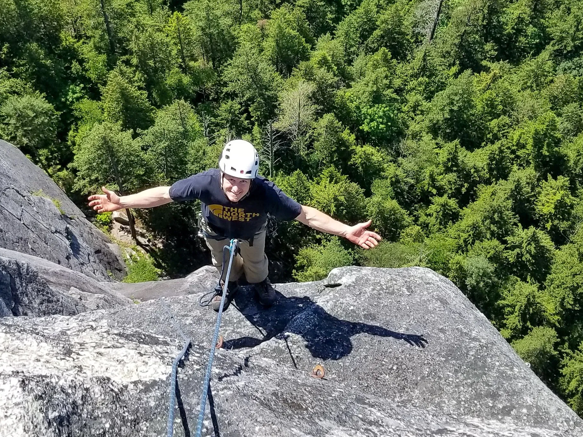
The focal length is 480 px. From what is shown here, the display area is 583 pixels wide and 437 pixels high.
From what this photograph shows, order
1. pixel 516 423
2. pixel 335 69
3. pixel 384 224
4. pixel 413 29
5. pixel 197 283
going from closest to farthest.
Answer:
pixel 516 423
pixel 197 283
pixel 384 224
pixel 335 69
pixel 413 29

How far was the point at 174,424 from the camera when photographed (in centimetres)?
462

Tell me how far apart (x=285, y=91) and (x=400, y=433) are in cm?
3106

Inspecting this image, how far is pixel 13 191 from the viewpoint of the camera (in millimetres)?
17251

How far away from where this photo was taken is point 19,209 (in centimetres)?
1639

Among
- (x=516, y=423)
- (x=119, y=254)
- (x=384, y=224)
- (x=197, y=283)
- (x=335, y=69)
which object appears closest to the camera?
(x=516, y=423)

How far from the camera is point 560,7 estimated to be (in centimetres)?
5571

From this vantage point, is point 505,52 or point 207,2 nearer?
point 207,2

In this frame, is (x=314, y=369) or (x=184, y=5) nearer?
(x=314, y=369)

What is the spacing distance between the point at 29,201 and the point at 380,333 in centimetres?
1526

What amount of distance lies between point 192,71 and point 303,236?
57.0ft

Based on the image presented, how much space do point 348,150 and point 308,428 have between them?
30.8m

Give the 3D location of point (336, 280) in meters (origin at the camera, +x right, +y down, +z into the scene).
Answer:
(0.88, 1.27, 10.05)

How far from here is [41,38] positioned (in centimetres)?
3192

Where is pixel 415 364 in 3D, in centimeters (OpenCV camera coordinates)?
(204, 244, 831)

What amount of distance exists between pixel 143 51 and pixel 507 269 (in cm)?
2820

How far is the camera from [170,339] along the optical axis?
19.4 feet

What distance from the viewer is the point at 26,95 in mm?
28559

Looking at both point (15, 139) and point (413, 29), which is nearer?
point (15, 139)

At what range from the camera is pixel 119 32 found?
35.1 metres

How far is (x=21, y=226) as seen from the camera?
608 inches

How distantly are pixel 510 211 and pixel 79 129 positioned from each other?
92.4 ft

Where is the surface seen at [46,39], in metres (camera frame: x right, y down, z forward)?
(-17.59, -12.84, 32.55)
